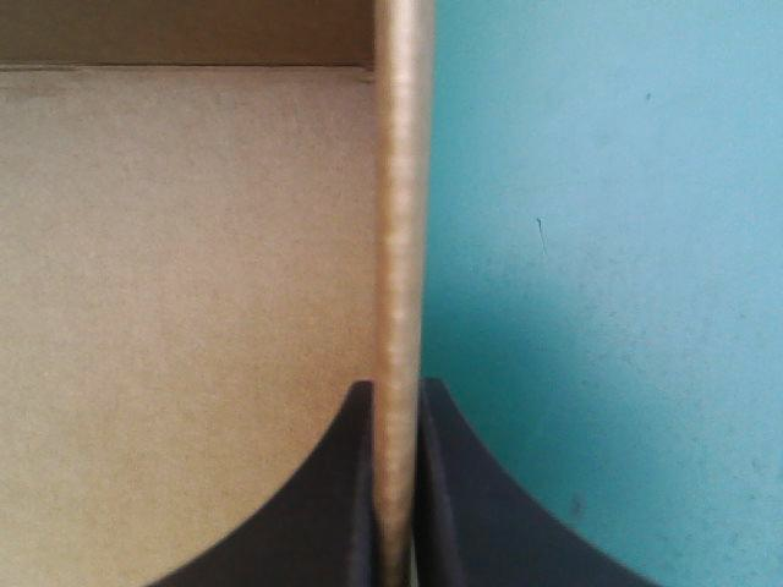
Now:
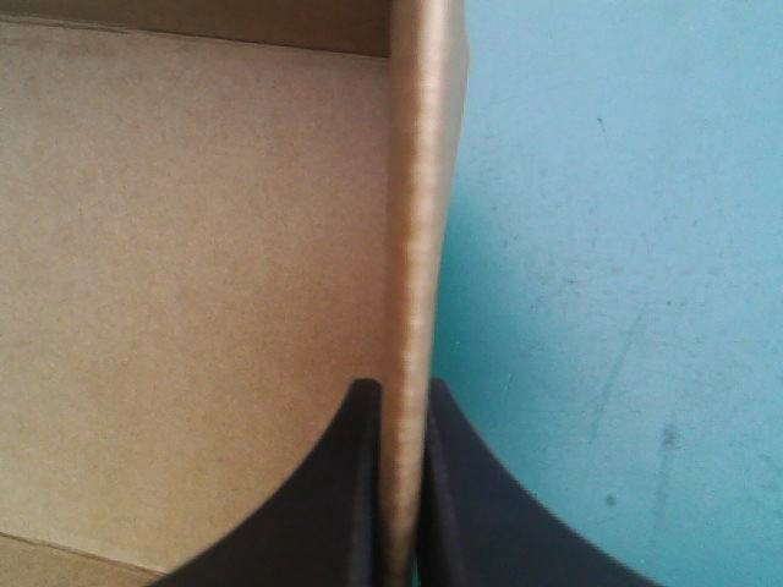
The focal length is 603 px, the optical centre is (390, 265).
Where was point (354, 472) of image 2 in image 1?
on the gripper
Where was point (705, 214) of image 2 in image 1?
[621, 308]
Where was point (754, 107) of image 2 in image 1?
[670, 218]
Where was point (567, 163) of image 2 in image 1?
[508, 256]
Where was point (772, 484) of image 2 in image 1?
[669, 564]
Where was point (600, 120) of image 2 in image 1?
[538, 223]
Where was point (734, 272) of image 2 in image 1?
[644, 361]
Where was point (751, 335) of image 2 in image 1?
[656, 420]
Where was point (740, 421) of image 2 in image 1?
[642, 499]
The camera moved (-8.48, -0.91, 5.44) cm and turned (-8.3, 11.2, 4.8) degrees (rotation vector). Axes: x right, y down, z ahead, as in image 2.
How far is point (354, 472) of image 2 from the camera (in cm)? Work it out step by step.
In image 1: it moves with the camera, so can't triangulate
Depth ≈ 8.4 cm
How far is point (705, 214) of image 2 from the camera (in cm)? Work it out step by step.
In image 1: (621, 308)
Lens distortion: small
Without the rotation = (621, 308) rotated by (8.3, -11.2, -4.8) degrees = (493, 207)
Parallax in x = 493 - 705 = -212 px
Pixels from centre = 493 - 390 = 103 px
Depth = (focal length * move right - pixels from centre * move ahead) / parallax = (603 * (-8.48) - 103 * 5.44) / (-212) = (-5113.44 - 560.32) / (-212) = -5673.76 / (-212) = 26.8 cm
